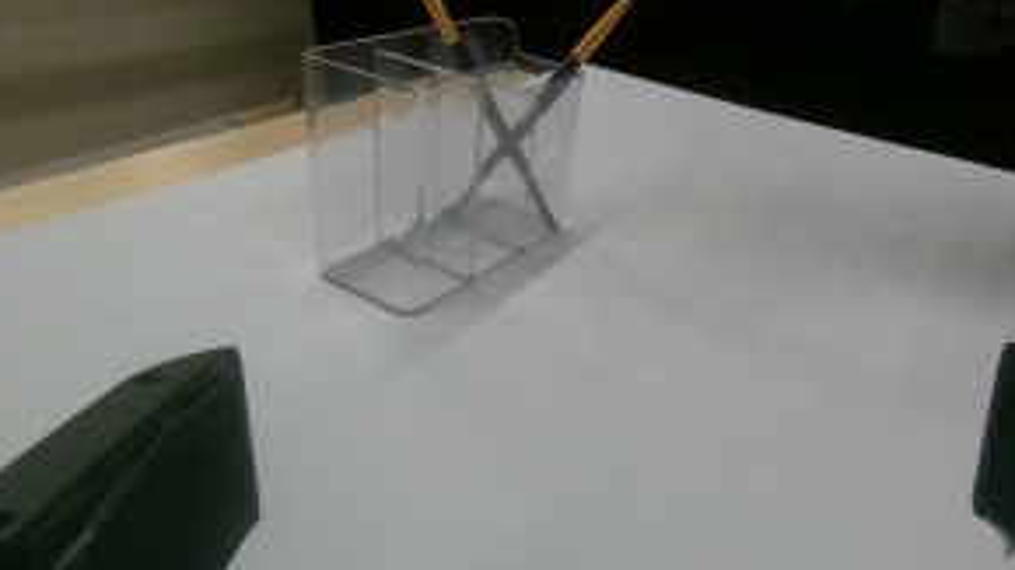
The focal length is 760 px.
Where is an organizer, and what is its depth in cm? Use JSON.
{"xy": [442, 141], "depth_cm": 29.4}
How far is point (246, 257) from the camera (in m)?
0.355
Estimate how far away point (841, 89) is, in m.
0.985
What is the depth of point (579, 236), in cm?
40.6
